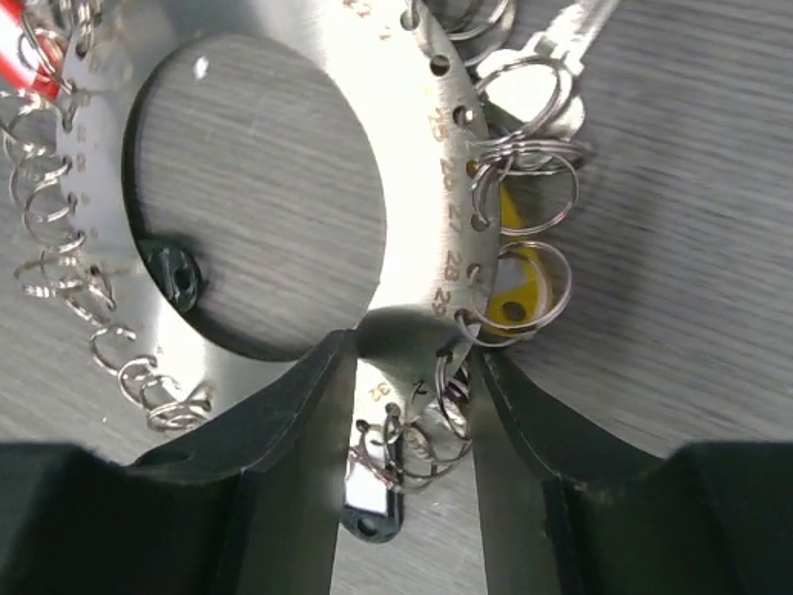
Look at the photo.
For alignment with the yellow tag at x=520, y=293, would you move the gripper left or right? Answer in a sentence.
Relative to my fingers, the yellow tag at x=520, y=293 is on my right.
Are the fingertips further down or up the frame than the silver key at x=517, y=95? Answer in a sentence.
The fingertips are further down in the frame.
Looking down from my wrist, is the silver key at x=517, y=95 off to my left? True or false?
false
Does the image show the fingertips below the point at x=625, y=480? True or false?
False.
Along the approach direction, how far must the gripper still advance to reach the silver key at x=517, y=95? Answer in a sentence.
The forward distance from the fingertips along the gripper's axis to the silver key at x=517, y=95 is 31 millimeters.
